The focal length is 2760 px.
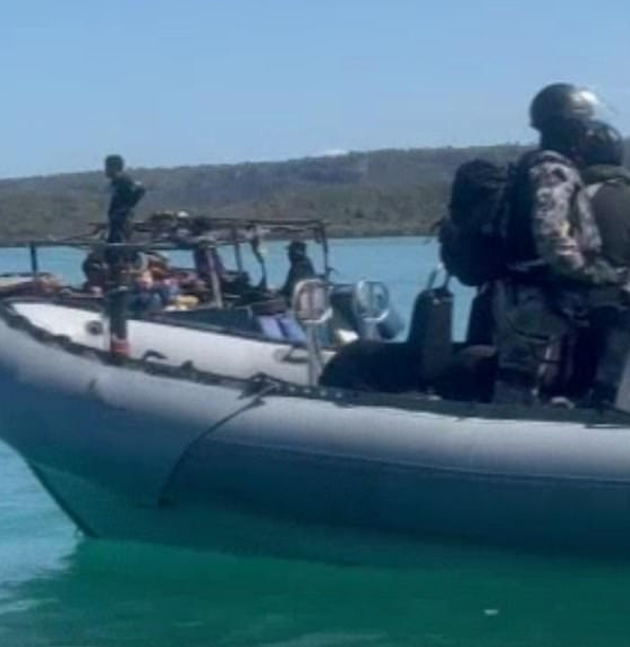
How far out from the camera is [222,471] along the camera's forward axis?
10.3 metres

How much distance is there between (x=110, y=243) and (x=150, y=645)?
454 centimetres

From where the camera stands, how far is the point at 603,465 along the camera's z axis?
965 centimetres

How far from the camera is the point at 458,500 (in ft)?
32.5

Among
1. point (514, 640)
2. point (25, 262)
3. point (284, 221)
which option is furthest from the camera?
point (25, 262)

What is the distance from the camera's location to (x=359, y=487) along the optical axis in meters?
10.0

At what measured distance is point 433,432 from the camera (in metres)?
9.94

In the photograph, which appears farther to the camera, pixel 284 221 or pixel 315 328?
pixel 284 221

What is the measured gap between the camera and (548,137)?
34.1 ft

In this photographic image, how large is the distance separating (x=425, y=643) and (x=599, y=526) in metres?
0.74

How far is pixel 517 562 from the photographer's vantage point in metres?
10.1

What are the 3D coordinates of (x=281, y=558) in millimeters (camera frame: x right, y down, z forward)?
(-129, 908, 10697)

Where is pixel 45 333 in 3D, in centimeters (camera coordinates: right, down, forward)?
(-107, 4, 1099)

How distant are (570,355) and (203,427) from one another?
141 centimetres

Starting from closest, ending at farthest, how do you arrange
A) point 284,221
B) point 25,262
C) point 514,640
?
point 514,640, point 284,221, point 25,262

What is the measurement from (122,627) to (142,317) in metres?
2.54

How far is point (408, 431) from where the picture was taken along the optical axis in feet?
32.7

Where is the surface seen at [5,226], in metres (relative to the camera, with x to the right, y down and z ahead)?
(-5.22, -1.64, 46.54)

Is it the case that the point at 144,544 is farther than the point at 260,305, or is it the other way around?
the point at 260,305

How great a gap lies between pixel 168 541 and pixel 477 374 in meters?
1.44

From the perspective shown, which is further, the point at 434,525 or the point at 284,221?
the point at 284,221

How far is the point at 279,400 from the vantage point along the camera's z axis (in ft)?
33.8

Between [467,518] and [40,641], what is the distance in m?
1.60
